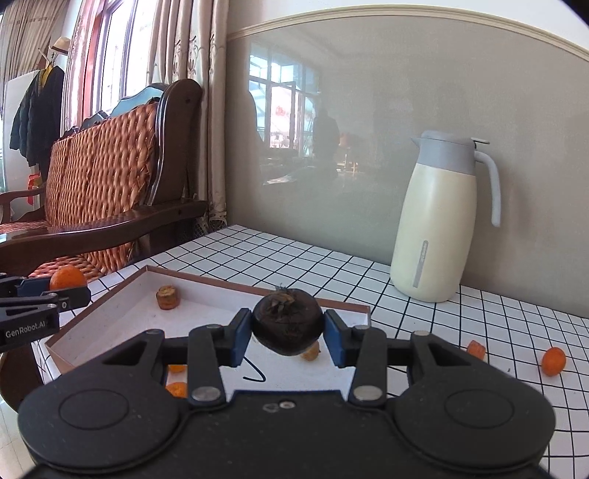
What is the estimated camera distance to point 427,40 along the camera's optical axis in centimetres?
38.3

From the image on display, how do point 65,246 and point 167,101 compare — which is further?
point 167,101

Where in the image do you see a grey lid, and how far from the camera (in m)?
(445,136), 0.339 m

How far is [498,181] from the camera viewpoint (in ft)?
1.046

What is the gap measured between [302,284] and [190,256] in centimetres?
24.5

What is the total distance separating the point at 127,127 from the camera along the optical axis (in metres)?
0.683

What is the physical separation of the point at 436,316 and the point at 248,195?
566mm

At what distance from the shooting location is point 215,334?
0.095 metres

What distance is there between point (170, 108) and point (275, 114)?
0.272 m

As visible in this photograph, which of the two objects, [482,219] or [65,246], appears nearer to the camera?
[65,246]

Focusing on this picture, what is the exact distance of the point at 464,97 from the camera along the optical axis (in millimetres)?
392

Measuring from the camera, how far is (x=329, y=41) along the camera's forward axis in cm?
49.4

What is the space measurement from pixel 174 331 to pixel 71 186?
1180 mm

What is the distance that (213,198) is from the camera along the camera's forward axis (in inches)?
29.72

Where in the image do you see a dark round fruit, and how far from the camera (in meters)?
(287,327), 0.126 meters

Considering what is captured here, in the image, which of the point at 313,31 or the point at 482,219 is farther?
the point at 313,31

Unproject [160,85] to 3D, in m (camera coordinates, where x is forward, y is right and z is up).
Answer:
(0.675, -0.395, 0.513)

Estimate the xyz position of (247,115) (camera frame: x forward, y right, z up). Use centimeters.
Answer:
(67.1, -10.7, 36.4)

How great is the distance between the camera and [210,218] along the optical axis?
77.8 centimetres
